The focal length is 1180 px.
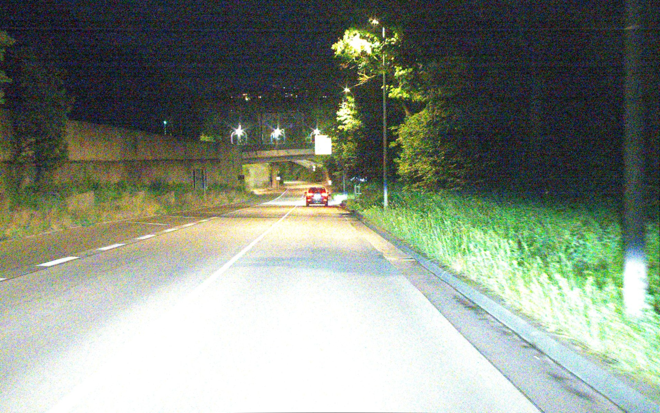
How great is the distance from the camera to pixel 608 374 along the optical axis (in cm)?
869

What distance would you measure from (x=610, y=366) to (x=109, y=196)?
153 feet

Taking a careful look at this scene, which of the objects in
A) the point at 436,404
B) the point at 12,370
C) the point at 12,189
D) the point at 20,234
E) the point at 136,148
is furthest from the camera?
the point at 136,148

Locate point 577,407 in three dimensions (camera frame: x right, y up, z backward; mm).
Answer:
(1749, -1422, -8240)

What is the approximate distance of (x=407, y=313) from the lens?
47.7ft

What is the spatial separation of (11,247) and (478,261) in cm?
1533

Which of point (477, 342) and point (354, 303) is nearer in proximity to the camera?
point (477, 342)

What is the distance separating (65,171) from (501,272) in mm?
31432

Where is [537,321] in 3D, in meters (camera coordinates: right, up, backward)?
(2.15, -1.22, -12.07)

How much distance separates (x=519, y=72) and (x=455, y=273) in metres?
9.79

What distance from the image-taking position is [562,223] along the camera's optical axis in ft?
68.4

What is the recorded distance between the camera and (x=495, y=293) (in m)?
15.3

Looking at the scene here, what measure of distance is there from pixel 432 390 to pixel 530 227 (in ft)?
45.3

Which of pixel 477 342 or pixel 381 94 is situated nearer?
pixel 477 342

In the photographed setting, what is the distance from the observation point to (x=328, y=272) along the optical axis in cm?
2117

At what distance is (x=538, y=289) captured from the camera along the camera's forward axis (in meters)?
13.4

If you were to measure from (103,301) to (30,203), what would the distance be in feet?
86.6

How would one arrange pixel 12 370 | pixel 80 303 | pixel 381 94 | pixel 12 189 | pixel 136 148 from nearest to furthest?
1. pixel 12 370
2. pixel 80 303
3. pixel 12 189
4. pixel 381 94
5. pixel 136 148

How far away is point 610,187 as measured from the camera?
21.0 metres

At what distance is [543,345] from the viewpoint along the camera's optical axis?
1104cm

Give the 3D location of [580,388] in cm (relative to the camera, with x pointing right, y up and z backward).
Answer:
(192, -141, -897)

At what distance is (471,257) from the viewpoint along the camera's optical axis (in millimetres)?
19363

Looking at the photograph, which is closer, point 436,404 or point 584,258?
point 436,404
